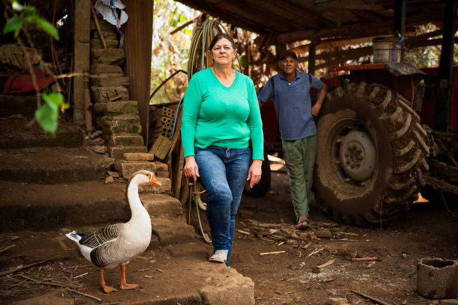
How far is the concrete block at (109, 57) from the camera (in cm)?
517.6
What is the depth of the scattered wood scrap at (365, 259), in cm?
428.5
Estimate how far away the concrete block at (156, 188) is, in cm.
446.5
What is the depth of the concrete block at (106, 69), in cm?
517.2
